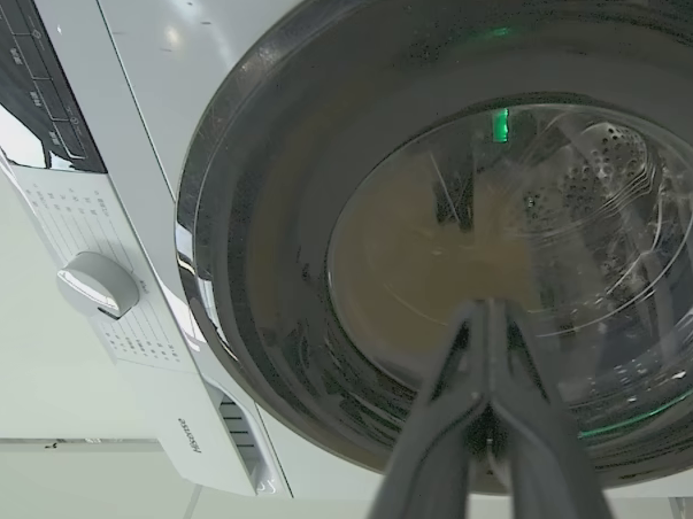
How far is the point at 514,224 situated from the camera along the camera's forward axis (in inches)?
16.19

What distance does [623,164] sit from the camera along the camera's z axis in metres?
0.355

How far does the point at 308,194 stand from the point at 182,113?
0.361 ft

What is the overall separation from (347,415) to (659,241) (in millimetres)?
288

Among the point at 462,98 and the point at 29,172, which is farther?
the point at 29,172

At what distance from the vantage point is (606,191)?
0.376m

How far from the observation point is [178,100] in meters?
0.406

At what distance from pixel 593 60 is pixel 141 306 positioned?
0.417 metres

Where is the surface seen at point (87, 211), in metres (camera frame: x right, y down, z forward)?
(-0.194, -0.036, 0.493)

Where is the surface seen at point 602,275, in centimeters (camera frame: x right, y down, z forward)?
(20.2, 1.1, 42.4)

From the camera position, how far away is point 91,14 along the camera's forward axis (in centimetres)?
39.5

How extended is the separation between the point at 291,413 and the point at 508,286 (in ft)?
0.684

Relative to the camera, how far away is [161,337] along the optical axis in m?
0.547

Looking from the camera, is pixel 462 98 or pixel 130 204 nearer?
pixel 462 98

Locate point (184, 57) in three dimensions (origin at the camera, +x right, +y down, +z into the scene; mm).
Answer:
(-96, -124, 385)

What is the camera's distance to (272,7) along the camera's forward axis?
33.0cm

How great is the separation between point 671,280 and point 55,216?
0.487m

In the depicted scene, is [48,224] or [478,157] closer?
[478,157]

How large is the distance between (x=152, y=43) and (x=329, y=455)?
0.387 meters

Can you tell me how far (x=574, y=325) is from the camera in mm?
457

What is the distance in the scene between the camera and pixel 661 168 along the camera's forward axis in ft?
1.150
